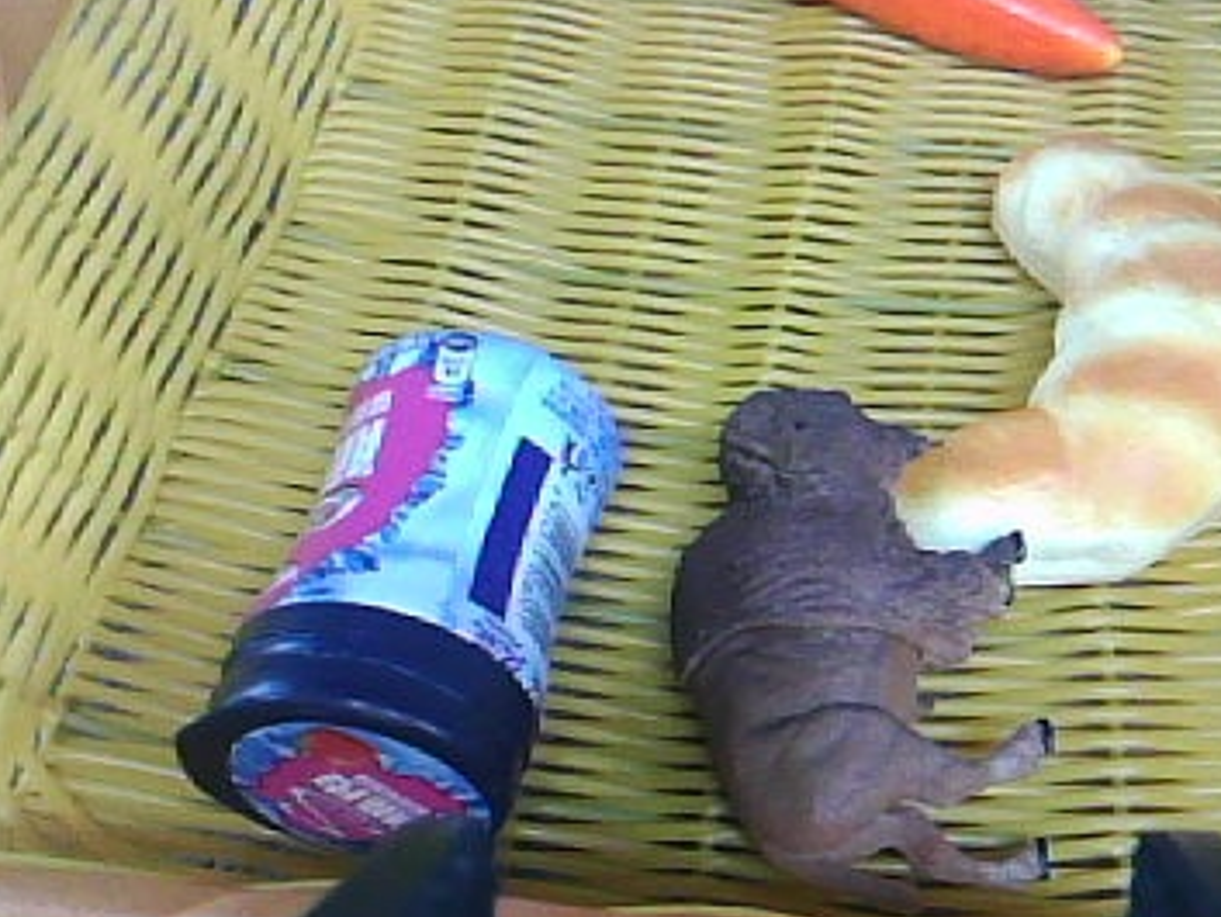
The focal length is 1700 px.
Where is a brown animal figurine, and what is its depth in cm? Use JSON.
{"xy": [842, 662], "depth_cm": 27.9}
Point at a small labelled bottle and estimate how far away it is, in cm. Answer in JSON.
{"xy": [409, 614], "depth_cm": 25.1}
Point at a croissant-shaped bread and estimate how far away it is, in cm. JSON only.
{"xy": [1132, 368], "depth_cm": 30.6}
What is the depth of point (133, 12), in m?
0.325
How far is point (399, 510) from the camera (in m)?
0.264
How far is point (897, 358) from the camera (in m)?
0.354
